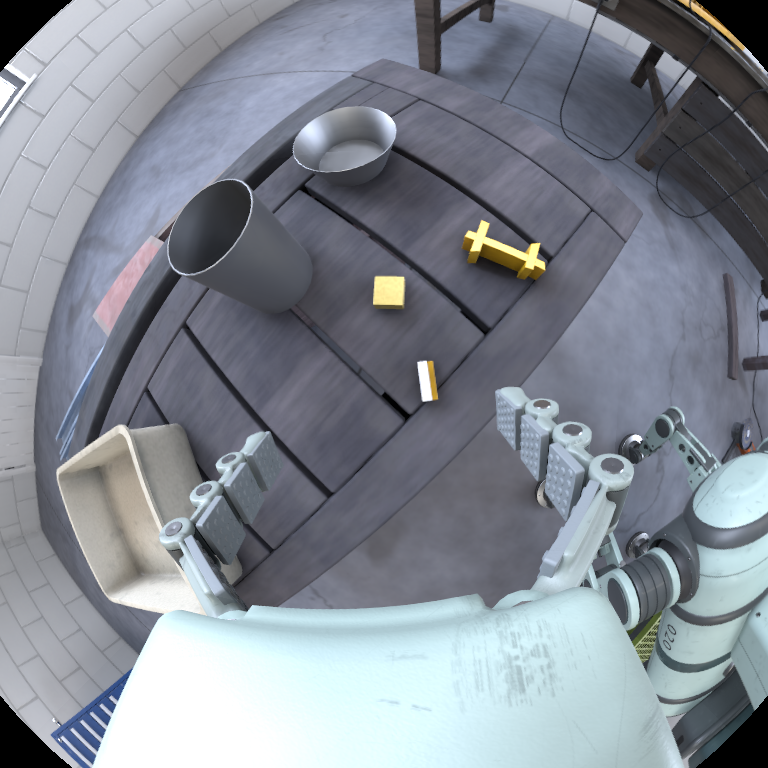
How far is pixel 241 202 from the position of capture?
0.196 m

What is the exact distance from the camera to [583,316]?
657 millimetres

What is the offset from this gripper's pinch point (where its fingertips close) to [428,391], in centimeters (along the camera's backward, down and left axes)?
(-9.7, -1.8, -3.7)

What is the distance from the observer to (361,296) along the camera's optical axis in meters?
0.270

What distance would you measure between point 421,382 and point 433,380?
1.2cm

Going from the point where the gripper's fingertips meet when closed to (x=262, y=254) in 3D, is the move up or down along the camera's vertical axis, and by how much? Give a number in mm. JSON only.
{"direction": "up", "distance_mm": 117}

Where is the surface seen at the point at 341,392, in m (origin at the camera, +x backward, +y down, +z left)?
(-0.271, 0.008, 0.039)

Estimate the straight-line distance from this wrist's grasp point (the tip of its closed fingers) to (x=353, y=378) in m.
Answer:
0.128

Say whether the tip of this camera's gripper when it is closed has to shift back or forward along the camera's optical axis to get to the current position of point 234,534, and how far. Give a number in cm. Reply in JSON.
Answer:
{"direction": "back", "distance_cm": 5.2}

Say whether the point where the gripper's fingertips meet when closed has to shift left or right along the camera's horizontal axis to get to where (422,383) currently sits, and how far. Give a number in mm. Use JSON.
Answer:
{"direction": "right", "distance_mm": 32}

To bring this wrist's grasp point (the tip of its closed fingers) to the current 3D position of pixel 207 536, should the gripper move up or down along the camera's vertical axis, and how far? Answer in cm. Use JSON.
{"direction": "down", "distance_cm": 3.0}

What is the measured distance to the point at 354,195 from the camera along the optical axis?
0.897 ft

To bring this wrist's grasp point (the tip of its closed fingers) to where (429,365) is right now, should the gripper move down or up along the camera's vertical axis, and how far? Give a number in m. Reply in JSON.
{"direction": "up", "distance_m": 0.040}

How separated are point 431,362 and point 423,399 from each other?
0.033 meters

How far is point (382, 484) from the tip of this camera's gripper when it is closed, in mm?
135

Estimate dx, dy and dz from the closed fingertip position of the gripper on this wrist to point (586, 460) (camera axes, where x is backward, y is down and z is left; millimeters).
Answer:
(71, 0, -64)

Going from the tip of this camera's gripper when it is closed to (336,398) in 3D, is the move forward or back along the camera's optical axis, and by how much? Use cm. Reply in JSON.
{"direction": "forward", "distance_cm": 12.4}

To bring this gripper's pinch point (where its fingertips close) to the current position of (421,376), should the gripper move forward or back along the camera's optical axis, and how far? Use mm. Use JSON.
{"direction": "forward", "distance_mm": 98}

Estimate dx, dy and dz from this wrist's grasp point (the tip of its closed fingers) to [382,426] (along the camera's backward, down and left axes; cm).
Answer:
(-11.8, 1.4, 0.1)

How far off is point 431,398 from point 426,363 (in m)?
0.029
